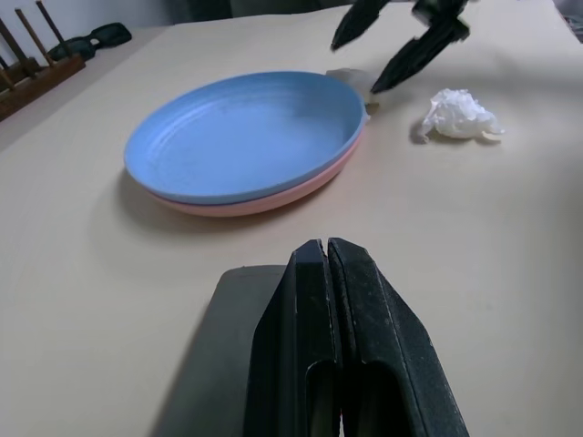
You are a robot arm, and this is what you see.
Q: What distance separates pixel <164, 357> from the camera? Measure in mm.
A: 187 mm.
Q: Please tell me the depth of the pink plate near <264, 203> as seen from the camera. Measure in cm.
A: 23.1 cm.
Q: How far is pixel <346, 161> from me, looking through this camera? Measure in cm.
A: 25.6 cm.
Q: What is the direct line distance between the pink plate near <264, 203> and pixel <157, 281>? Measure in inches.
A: 3.3 in.
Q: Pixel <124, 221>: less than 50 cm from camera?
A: Yes.
